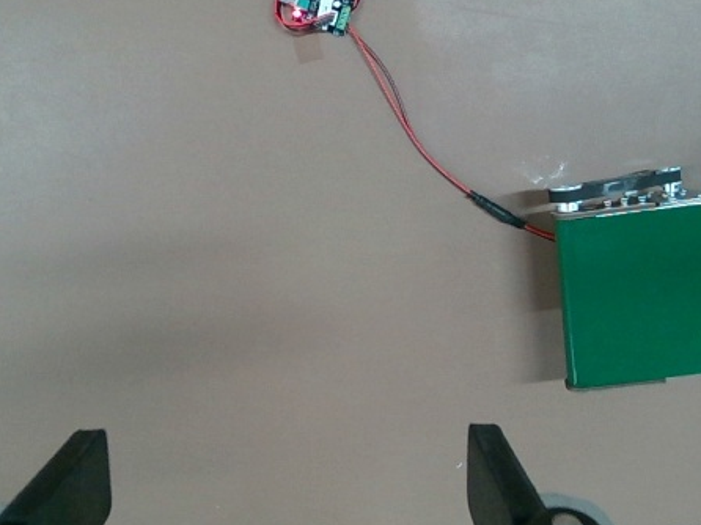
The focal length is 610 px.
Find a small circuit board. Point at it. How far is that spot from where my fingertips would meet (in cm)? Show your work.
Where the fingertips would meet: pixel (292, 441), depth ~ 16.4 cm
Small circuit board: pixel (316, 0), depth ~ 53.9 cm
Ahead = object depth - fingertip depth = 53.9 - 16.4 = 37.5 cm
Right of the fingertips ~ -0.2 cm
Down from the fingertips ~ -24.9 cm
Total distance = sqrt(ahead**2 + right**2 + down**2) = sqrt(37.5**2 + (-0.2)**2 + (-24.9)**2) = 45.0 cm
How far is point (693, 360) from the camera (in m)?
0.513
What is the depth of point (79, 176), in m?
0.578
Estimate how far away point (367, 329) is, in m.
0.592
